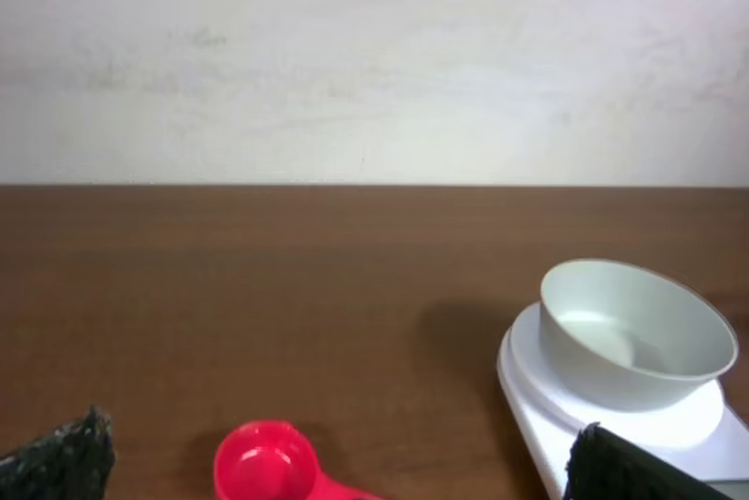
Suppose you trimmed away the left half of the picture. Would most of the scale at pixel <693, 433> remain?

Yes.

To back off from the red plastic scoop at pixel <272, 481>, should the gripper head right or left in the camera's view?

Right.

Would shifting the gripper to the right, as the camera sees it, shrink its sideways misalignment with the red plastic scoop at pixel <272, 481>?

No.

